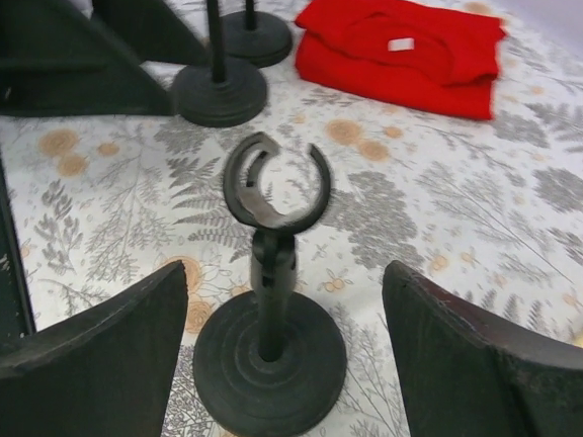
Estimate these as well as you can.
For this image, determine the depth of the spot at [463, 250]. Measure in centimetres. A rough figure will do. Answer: 39
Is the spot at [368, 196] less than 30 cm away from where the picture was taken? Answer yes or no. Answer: no
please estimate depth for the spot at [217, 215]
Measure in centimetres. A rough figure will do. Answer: 41
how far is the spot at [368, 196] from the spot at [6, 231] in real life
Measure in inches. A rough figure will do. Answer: 13
